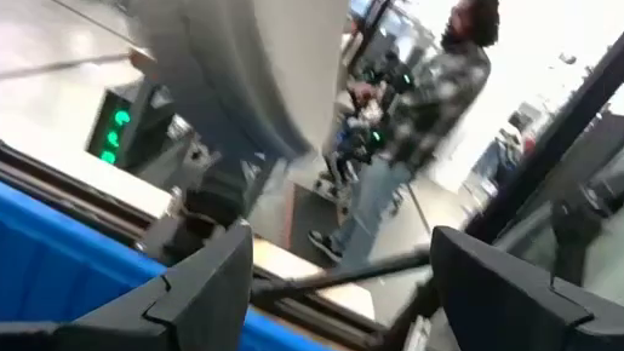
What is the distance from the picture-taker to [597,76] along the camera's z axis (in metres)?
0.458

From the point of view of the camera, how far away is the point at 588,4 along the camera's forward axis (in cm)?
386.2

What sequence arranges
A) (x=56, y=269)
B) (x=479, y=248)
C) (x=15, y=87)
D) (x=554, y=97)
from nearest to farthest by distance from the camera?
1. (x=479, y=248)
2. (x=56, y=269)
3. (x=15, y=87)
4. (x=554, y=97)

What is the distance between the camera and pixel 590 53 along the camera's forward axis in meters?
3.985

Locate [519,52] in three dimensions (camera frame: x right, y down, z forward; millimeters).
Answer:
(2213, -1314, 4154)

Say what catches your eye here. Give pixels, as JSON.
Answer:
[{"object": "person", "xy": [417, 115]}]

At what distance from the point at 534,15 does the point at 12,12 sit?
16.419ft

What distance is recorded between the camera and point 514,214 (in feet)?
1.730

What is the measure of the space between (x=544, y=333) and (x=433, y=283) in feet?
1.842

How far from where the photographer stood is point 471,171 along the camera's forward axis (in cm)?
466.9

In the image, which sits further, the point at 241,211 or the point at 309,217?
the point at 309,217

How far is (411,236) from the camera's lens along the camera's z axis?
397.2 cm

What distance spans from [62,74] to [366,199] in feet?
8.165

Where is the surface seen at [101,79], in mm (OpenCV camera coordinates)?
(-1741, -795, 3240)

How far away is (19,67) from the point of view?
8.929 ft

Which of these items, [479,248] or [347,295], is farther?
[347,295]

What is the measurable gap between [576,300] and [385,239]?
3.640m

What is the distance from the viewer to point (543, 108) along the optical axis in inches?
166.80
